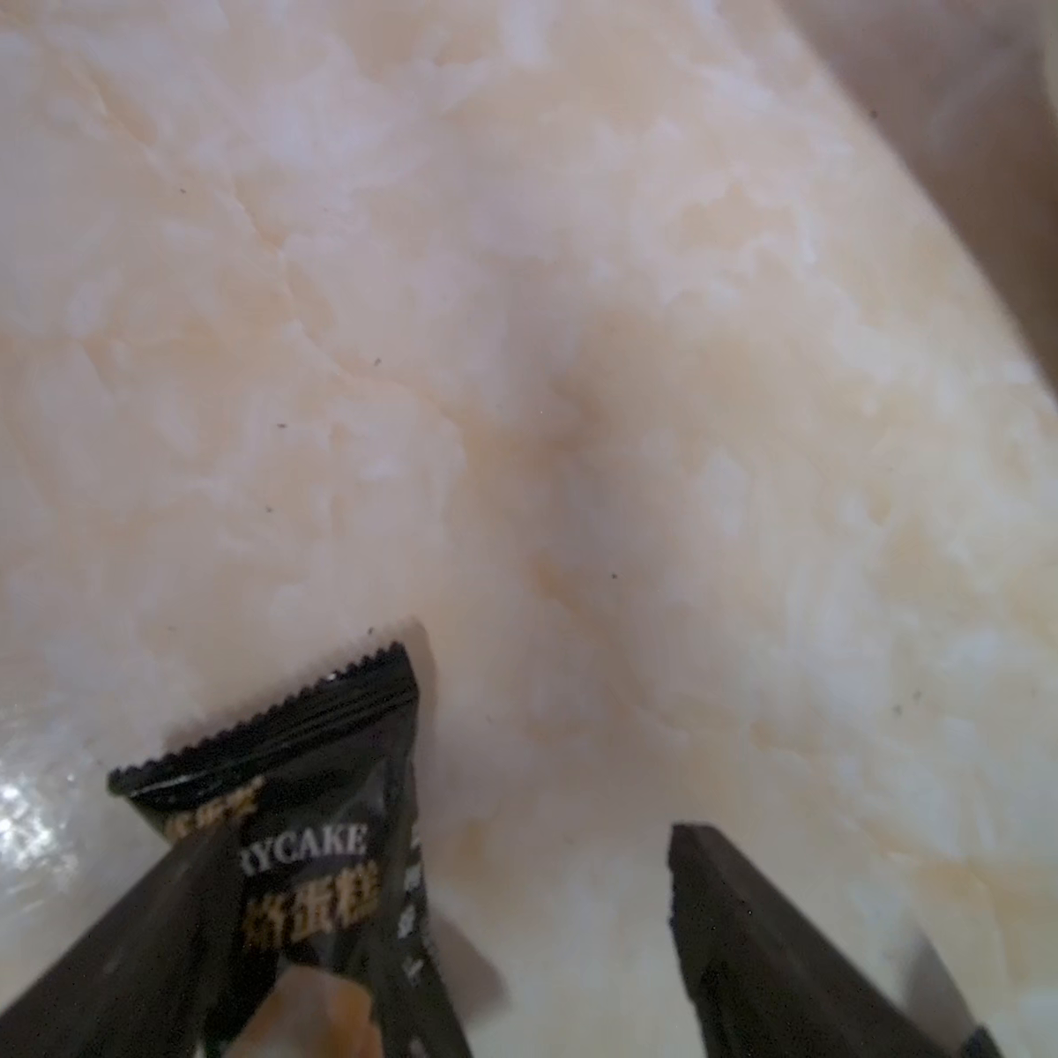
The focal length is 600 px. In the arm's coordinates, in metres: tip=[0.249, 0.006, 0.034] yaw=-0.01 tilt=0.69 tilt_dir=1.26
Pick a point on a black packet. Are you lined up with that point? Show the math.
Black packet: pixel (316, 824)
Spot straight below the gripper: (430, 833)
Error right in the picture ~ -0.021 m
Error up in the picture ~ 0.004 m
Picture right, in the arm's axes = (cos(yaw), sin(yaw)) = (cos(-0.01), sin(-0.01)) = (1.000, -0.010)
Picture up, in the arm's axes = (-sin(yaw), cos(yaw)) = (0.010, 1.000)
Move = error right * picture right + error up * picture up = -0.021 * (1.000, -0.010) + 0.004 * (0.010, 1.000) = (-0.021, 0.004) m
Target = tip + move = (0.249, 0.006) + (-0.021, 0.004) = (0.228, 0.010) m
Length of the move = sqrt((-0.021)**2 + 0.004**2) = 0.021 m
Lined up (within 0.02 m)? 0.021 >= 0.02, so no
